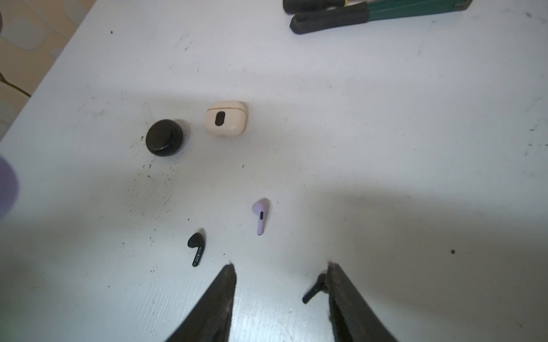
Project the fingertip-to-tiny pale lavender plastic earbud seen at (259, 208) vector onto the approach axis: how long is it (inches)? Tell me briefly.

Something like 4.2 in.

What is the distance between the camera and the black earbud seen at (197, 241) (inches)? Tell me briefly.

It's 8.2 in away.

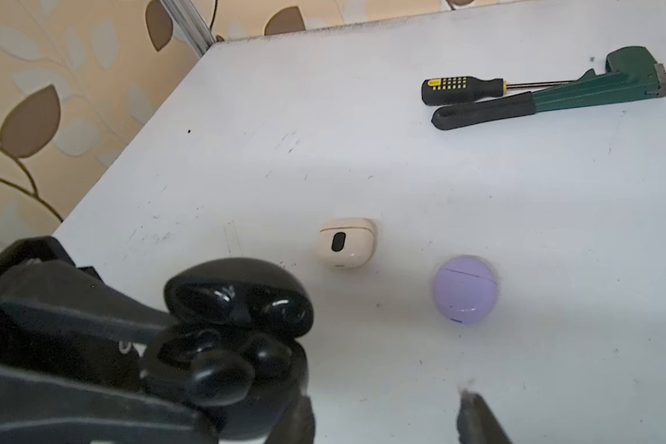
Project the fingertip-to-screwdriver seen at (450, 89) vector onto the approach axis: how long is it (inches)? Tell me briefly.

Something like 14.7 in.

